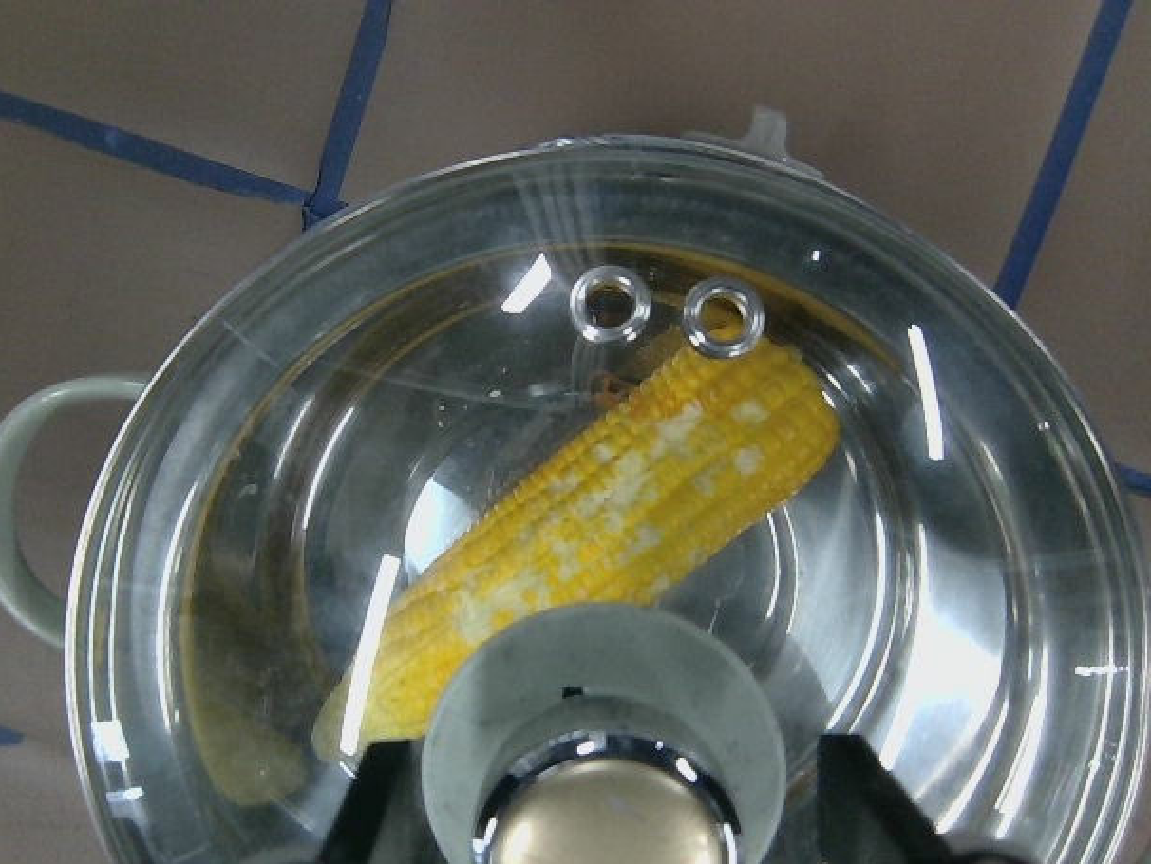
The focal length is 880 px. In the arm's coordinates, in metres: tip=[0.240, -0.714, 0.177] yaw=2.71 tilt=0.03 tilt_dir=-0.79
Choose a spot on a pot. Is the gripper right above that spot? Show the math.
Pot: pixel (933, 599)
Going straight down, the gripper lands at: (612, 773)
Gap right in the image ≈ 0.095 m
Gap up in the image ≈ 0.005 m
Image right, in the arm's axes = (cos(yaw), sin(yaw)) = (cos(2.71), sin(2.71)) = (-0.908, 0.418)
Image up, in the arm's axes = (-sin(yaw), cos(yaw)) = (-0.418, -0.908)
Move = gap right × image right + gap up × image up = 0.095 × (-0.908, 0.418) + 0.005 × (-0.418, -0.908) = (-0.088, 0.035) m
Goal = tip + move = (0.240, -0.714) + (-0.088, 0.035) = (0.152, -0.679) m
Length of the move = √((-0.088)² + 0.035²) = 0.095 m
Lined up (within 0.02 m)? 0.095 ≥ 0.02, so no
